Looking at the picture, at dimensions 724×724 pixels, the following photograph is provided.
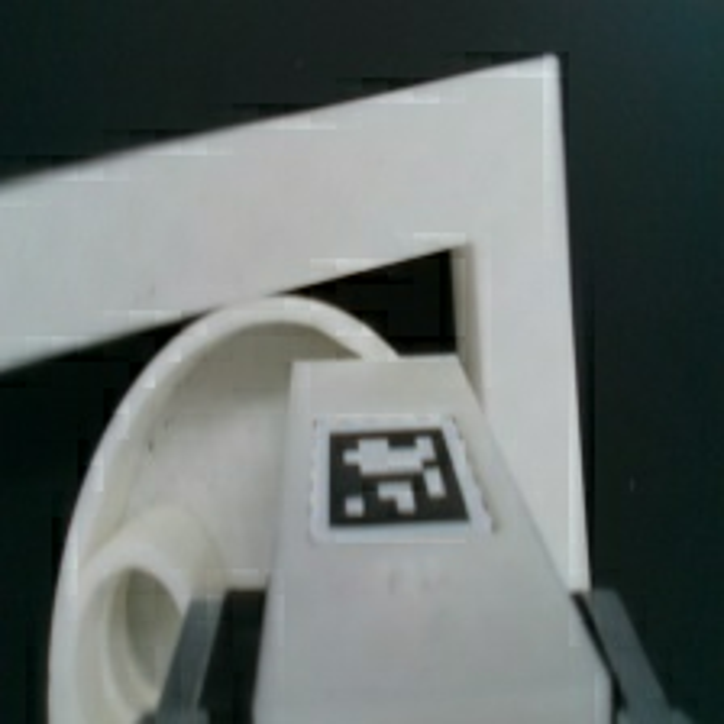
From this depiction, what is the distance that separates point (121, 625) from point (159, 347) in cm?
4.1

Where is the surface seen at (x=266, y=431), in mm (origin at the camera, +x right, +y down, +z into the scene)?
(-26, 11, 131)

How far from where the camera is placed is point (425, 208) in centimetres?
11.0

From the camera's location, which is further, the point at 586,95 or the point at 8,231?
the point at 586,95

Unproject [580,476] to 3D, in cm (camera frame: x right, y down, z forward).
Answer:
(4.7, 1.5, 11.3)

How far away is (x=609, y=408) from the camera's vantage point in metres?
0.143

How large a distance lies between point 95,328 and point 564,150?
11.9cm

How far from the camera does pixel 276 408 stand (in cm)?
13.1

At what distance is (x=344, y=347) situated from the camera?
0.119 meters

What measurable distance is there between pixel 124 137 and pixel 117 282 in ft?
0.124

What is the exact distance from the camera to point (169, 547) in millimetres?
114

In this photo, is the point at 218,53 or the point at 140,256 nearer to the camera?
the point at 140,256

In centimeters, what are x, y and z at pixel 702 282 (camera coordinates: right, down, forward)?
(9.3, -1.1, 14.2)

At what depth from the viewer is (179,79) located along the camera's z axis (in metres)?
0.135

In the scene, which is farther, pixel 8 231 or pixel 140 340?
pixel 140 340

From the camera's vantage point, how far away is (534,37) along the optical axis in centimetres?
13.7

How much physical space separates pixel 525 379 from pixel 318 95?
68 millimetres

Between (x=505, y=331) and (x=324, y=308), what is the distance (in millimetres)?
40

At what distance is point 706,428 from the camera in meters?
0.144

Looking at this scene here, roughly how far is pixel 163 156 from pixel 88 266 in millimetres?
21

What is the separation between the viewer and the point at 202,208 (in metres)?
0.108
